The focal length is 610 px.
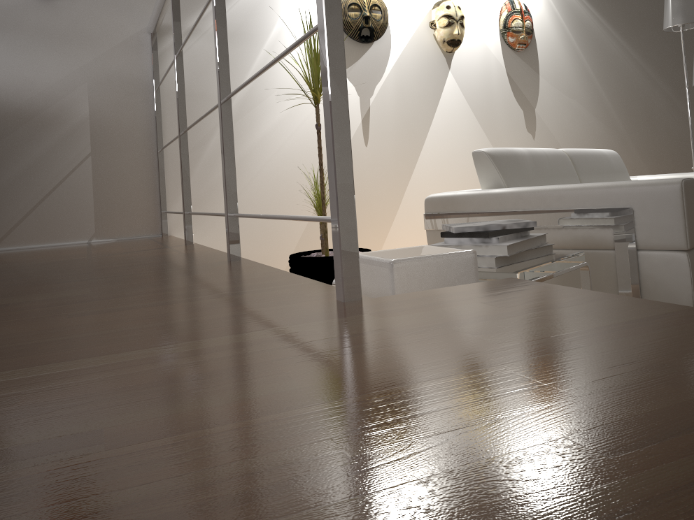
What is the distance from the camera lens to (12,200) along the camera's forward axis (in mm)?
2740

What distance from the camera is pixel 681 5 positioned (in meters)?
3.49

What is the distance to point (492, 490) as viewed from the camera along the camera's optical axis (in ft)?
1.11

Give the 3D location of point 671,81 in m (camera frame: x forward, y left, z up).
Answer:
(4.29, -2.36, 1.29)

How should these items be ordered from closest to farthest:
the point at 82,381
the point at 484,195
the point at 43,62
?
the point at 82,381
the point at 484,195
the point at 43,62

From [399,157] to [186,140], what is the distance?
5.03 feet

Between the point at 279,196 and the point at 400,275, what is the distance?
2.16m

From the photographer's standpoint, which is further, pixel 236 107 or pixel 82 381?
pixel 236 107

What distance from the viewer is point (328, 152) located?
35.0 inches

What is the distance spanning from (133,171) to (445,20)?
6.36 feet

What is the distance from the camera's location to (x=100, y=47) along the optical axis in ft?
9.22

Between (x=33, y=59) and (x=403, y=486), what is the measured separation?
2964 mm

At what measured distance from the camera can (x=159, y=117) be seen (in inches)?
115

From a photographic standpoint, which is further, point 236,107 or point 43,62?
point 236,107

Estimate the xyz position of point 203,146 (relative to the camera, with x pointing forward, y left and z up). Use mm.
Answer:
(3042, 722, 570)

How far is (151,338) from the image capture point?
752 mm

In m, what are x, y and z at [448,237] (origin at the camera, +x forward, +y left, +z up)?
(1.61, -0.27, 0.06)

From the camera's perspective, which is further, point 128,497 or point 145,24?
point 145,24

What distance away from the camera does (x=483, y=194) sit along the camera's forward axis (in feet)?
7.00

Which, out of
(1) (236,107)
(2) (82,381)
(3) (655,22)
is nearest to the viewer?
(2) (82,381)

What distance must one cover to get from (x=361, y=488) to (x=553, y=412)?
157 mm

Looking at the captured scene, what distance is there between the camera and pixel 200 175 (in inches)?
120

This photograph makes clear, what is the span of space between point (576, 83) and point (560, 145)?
1.48 feet
